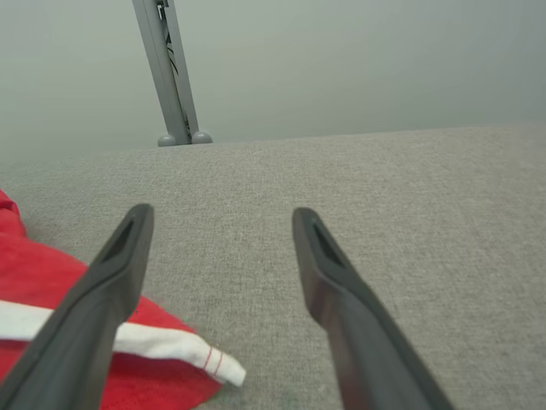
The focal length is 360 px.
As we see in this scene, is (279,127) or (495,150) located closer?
(495,150)

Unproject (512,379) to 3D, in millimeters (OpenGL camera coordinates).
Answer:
(107, -78, -169)

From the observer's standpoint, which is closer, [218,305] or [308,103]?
[218,305]

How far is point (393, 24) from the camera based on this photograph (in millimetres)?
553

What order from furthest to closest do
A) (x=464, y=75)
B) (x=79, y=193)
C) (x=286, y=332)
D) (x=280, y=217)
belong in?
(x=464, y=75) > (x=79, y=193) > (x=280, y=217) > (x=286, y=332)

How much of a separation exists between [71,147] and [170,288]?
0.62 metres

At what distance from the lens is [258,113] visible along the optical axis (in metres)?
0.65

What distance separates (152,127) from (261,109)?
216mm

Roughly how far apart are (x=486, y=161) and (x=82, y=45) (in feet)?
2.02

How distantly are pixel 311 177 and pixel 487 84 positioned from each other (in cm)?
47.0

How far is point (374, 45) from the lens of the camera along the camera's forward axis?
1.880 feet

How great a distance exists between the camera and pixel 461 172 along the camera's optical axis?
303mm

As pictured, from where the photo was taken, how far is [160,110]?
64.4cm

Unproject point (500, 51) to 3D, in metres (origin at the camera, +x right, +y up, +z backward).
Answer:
(0.350, 0.238, -0.575)

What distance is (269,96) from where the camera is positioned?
62.9cm

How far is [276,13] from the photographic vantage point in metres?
0.54

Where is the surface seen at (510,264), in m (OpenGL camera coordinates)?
(0.137, -0.034, -0.221)

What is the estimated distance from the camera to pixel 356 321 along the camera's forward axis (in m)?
0.07

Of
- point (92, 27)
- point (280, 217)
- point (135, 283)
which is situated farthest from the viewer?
point (92, 27)

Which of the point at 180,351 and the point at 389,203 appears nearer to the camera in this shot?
the point at 180,351

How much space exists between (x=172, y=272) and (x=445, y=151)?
265 mm

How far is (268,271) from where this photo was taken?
0.22 m

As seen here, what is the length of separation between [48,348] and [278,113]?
2.048 ft
